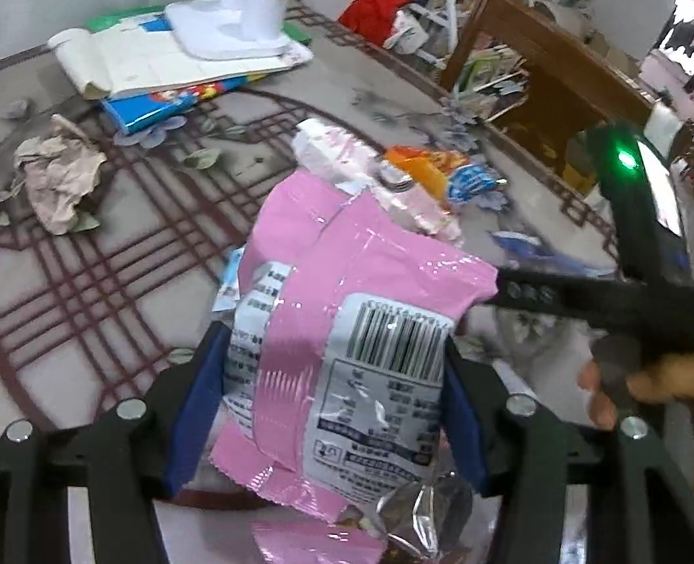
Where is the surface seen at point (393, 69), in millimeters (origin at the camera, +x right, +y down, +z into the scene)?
(79, -341, 592)

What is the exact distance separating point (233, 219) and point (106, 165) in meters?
0.138

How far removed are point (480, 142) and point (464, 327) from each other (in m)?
0.321

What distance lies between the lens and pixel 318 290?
11.6cm

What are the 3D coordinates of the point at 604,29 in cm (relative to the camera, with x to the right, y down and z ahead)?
(225.7, -203.8, 244.2)

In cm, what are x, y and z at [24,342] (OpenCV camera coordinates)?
(-22.1, 5.1, 21.5)

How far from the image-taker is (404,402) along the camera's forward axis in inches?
4.22

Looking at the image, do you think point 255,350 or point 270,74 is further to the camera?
point 270,74

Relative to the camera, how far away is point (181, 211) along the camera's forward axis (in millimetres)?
319

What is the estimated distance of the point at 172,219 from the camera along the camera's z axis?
12.26 inches

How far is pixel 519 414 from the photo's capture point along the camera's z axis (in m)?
0.079

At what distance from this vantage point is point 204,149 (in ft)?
1.201

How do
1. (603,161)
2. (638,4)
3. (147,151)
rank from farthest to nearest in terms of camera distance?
(638,4) → (147,151) → (603,161)

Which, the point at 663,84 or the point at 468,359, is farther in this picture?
the point at 663,84

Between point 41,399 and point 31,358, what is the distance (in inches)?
1.20

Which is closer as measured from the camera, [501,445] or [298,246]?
[501,445]

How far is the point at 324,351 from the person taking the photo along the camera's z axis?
0.360ft

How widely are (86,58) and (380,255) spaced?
42.4 cm

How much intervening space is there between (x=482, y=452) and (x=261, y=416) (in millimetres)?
67

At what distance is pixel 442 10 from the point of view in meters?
0.875

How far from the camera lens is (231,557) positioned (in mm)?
195

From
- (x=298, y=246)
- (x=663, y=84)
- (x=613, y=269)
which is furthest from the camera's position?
(x=663, y=84)

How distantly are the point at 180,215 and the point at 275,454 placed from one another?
0.253m
